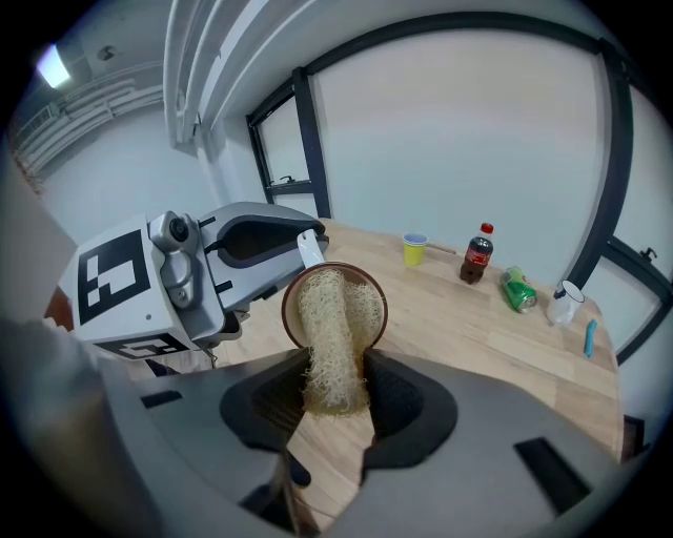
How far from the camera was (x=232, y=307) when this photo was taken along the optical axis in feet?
0.315

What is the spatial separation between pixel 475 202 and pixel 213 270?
0.947m

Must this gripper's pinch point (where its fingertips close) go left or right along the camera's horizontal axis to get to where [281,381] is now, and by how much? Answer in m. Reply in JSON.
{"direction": "left", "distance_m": 0.022}

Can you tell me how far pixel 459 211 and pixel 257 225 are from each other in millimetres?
901

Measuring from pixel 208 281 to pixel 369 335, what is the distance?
12.2 cm

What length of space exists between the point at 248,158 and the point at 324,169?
1.089 metres

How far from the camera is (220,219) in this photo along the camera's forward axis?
0.115 meters

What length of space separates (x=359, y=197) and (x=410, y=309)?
2.999ft

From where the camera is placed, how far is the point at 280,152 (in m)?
1.278

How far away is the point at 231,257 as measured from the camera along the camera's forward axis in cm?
10.7

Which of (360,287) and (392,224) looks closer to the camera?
(360,287)

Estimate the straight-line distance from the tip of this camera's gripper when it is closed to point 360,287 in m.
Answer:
0.048

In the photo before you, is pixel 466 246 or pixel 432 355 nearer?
pixel 432 355

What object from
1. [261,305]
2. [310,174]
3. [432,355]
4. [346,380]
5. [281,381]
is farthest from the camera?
[310,174]

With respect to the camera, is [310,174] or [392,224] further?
[310,174]

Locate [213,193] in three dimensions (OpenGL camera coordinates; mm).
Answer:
(-1710, 1074, -1735)

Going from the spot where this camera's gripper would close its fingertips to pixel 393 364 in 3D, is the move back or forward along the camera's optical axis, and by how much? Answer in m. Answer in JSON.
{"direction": "back", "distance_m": 0.025}

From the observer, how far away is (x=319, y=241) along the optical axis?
5.17 inches

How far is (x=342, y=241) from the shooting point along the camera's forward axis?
0.654 m

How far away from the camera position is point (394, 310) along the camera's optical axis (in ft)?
1.114

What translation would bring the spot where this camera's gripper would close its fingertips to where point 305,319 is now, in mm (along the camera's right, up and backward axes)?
(-16, 18, -4)

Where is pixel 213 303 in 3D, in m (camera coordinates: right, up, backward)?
(-0.083, -0.021, -0.089)

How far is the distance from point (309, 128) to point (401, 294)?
122.6 centimetres

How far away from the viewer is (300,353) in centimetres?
9.7

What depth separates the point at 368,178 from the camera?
901mm

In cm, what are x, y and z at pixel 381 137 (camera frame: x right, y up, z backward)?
(23.6, 73.9, -70.4)

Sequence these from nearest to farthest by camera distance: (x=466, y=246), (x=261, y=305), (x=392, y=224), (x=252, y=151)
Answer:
(x=261, y=305) → (x=466, y=246) → (x=392, y=224) → (x=252, y=151)
